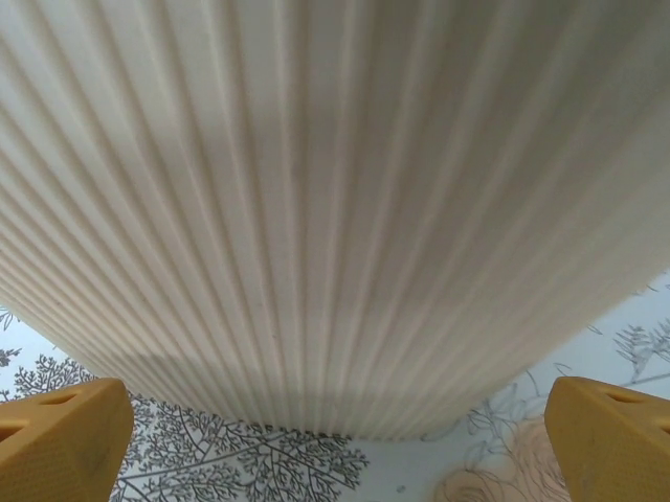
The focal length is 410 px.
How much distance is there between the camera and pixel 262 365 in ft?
0.366

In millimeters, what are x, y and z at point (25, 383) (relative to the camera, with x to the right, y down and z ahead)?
(-125, 54, 164)

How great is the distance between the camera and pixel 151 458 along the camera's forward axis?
151 millimetres

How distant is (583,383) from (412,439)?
91 millimetres

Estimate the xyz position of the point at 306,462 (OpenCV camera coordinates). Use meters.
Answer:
(-0.011, 0.080, 0.154)

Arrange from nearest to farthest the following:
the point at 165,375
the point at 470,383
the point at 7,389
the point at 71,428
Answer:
the point at 71,428 → the point at 470,383 → the point at 165,375 → the point at 7,389

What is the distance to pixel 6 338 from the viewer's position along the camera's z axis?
6.90 inches

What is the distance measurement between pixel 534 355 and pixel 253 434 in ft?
0.362

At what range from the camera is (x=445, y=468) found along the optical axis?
0.513 ft

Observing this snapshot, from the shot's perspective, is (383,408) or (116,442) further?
(383,408)

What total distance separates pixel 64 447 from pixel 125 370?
2.71 inches

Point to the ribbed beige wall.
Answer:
[335,209]

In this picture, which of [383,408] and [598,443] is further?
[383,408]

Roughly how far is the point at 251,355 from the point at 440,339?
4.8cm

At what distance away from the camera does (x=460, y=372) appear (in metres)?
0.105

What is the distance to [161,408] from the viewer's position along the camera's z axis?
16.2 cm

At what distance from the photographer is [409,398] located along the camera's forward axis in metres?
0.121

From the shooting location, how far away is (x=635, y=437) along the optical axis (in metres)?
0.068
